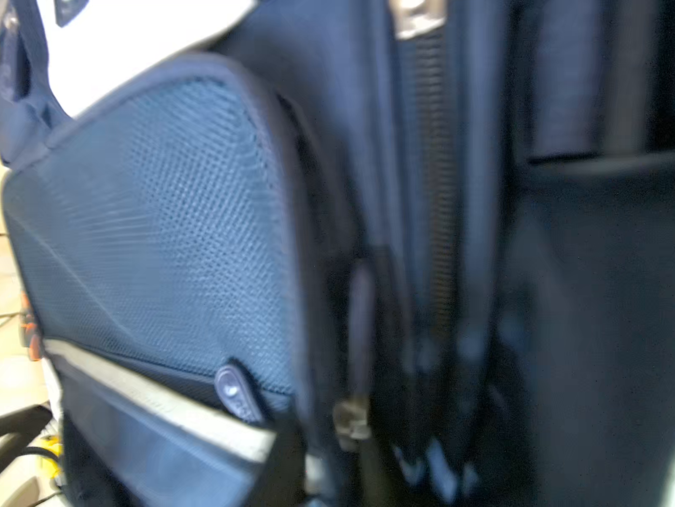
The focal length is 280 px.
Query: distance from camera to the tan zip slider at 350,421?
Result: 8.4 centimeters.
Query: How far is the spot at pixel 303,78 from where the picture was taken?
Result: 6.9 centimeters.
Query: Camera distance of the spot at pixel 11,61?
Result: 14.1 centimeters.
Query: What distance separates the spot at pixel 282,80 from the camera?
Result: 7.1 centimeters.
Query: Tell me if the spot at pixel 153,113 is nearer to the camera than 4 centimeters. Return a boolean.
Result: False
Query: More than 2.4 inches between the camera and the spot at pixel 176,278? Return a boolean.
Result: True
